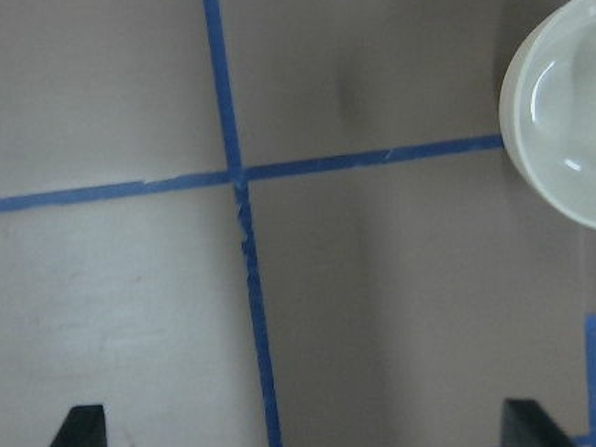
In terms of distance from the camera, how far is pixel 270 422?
49.8cm

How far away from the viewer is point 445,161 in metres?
0.459

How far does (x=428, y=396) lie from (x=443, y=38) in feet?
0.869

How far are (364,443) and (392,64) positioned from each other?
285mm

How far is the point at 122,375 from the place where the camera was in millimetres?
473

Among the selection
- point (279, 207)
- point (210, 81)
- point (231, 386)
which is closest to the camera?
point (210, 81)

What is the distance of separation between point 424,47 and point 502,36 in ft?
0.176

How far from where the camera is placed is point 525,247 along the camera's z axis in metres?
0.485

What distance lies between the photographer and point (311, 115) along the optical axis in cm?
43.9

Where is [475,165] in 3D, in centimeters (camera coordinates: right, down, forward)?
(12.4, -4.1, 46.3)

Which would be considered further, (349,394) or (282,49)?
(349,394)

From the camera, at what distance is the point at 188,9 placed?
409mm

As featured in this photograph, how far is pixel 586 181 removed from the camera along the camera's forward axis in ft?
1.551

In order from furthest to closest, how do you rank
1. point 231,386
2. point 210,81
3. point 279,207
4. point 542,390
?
point 542,390
point 231,386
point 279,207
point 210,81

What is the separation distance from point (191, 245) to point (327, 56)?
0.160m

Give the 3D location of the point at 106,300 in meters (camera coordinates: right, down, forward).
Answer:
(-0.136, 0.055, 0.457)

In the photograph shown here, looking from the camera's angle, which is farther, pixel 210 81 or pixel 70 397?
pixel 70 397

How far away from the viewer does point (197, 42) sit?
0.416 meters

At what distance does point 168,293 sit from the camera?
461mm

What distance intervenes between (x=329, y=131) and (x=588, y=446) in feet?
1.075

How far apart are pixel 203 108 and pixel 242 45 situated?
4.9 centimetres

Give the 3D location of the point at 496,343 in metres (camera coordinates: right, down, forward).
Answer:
(0.148, 0.089, 0.503)

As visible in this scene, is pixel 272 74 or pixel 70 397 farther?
pixel 70 397
